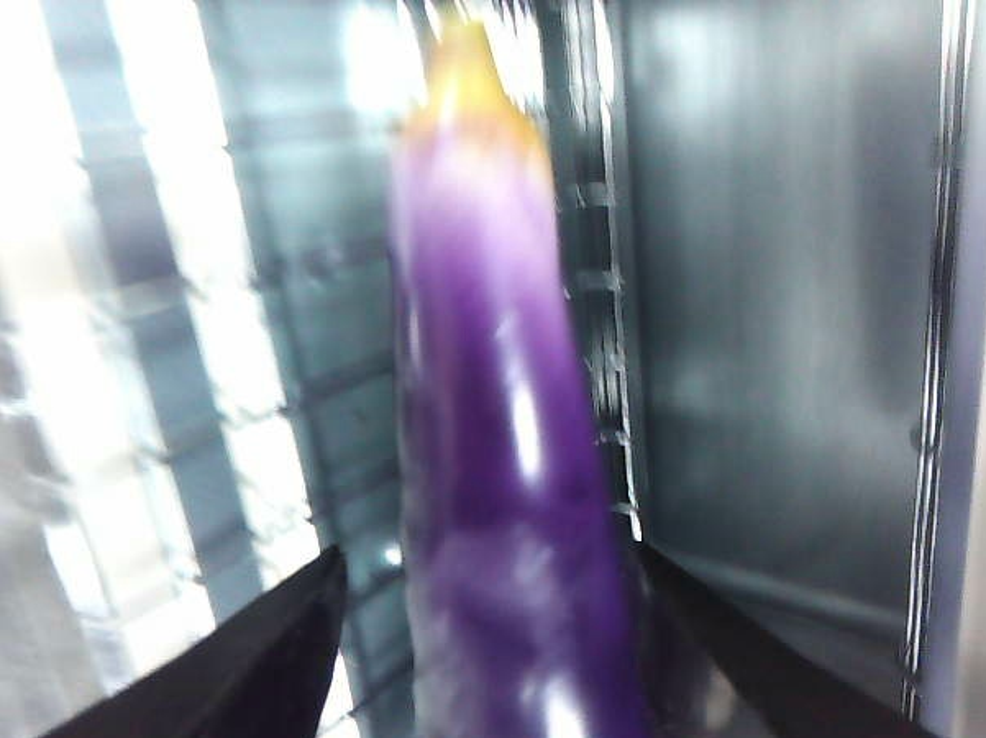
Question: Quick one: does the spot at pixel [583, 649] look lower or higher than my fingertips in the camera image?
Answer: Lower.

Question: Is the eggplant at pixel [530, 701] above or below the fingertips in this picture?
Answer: Below.

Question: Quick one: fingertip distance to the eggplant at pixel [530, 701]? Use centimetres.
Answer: Approx. 2.1 centimetres.

